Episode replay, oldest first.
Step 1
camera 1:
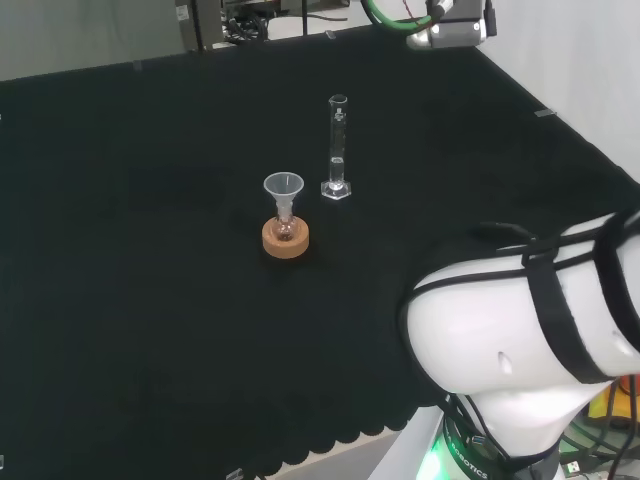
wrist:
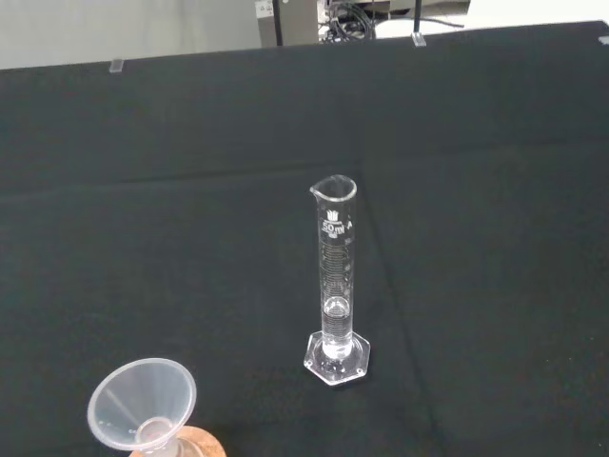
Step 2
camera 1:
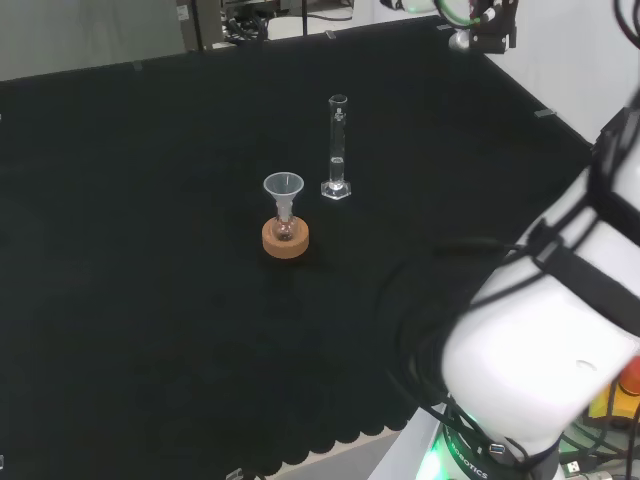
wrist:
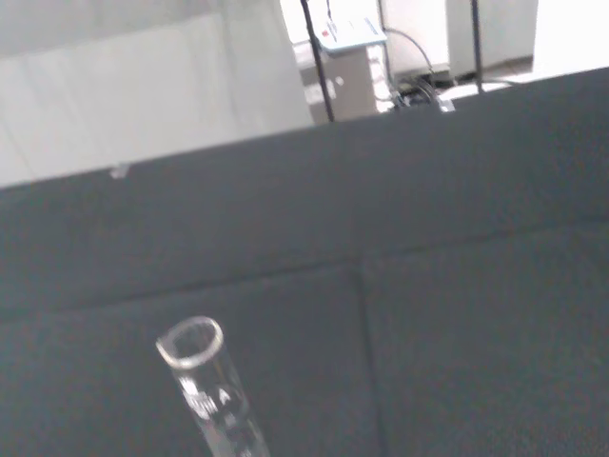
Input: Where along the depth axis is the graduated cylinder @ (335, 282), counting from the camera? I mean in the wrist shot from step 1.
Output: The camera is 44.7 centimetres from the graduated cylinder @ (335, 282).
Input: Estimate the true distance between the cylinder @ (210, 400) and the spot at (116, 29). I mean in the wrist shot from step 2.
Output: The distance is about 168.3 centimetres.
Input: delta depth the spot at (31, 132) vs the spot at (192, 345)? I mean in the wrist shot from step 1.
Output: 27.5 centimetres, approximately.
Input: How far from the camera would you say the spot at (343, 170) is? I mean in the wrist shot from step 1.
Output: About 73.2 centimetres.
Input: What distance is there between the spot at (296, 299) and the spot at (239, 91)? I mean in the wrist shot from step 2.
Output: That's roughly 145.9 centimetres.
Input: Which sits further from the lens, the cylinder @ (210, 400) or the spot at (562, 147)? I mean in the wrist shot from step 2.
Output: It's the spot at (562, 147).
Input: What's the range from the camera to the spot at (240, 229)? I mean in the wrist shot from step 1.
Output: 65.8 centimetres or so.
